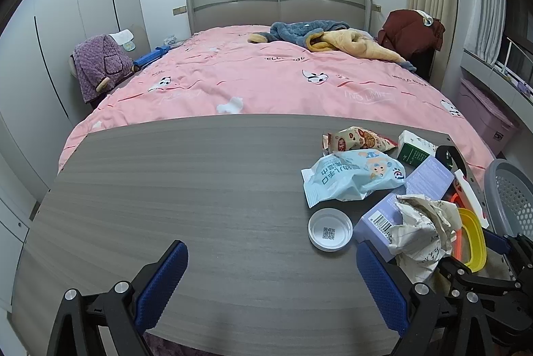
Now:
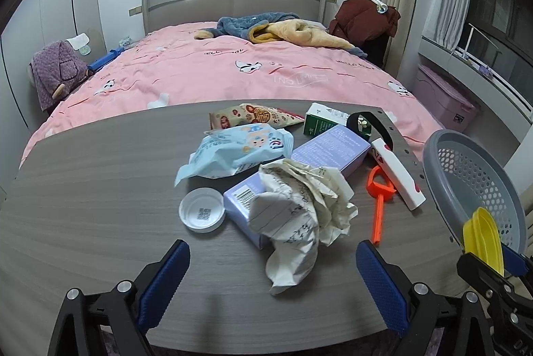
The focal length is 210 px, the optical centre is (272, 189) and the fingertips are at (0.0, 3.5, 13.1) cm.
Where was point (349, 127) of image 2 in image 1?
[438, 159]
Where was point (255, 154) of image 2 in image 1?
[382, 182]
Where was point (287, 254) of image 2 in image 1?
[415, 271]
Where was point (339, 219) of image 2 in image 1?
[446, 243]
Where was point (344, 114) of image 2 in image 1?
[430, 144]
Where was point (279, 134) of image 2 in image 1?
[396, 165]
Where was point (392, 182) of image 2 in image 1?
[466, 209]
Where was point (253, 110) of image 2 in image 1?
[363, 134]
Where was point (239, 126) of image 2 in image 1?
[355, 150]
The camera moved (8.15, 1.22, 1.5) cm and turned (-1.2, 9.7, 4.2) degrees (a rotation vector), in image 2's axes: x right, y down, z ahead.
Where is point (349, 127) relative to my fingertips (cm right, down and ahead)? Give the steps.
In image 1: (438, 159)
Lens distortion: too large to triangulate
Depth by eye ≈ 21.5 cm
Right of the camera ≈ 8.7 cm
Down from the camera ≈ -6.9 cm
From the fingertips = (right, down, depth) − fingertips = (8.7, -6.9, 21.5) − (0.0, 3.5, 13.1) = (8.7, -10.4, 8.4) cm
Is that point where the fingertips would close? no
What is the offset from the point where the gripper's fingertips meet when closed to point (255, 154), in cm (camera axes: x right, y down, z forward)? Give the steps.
In image 1: (382, 182)
Lens distortion: too large to triangulate
Depth by eye ≈ 16.8 cm
Right of the camera = (x − centre x) × depth / focal length = (255 − 272) × 16.8 / 210 = -1.4 cm
Down from the camera = (y − centre y) × depth / focal length = (154 − 189) × 16.8 / 210 = -2.8 cm
From the fingertips = (right, down, depth) − fingertips = (-1.4, -2.8, 16.8) − (0.0, 3.5, 13.1) = (-1.4, -6.3, 3.7) cm
Is that point where the fingertips would close? no
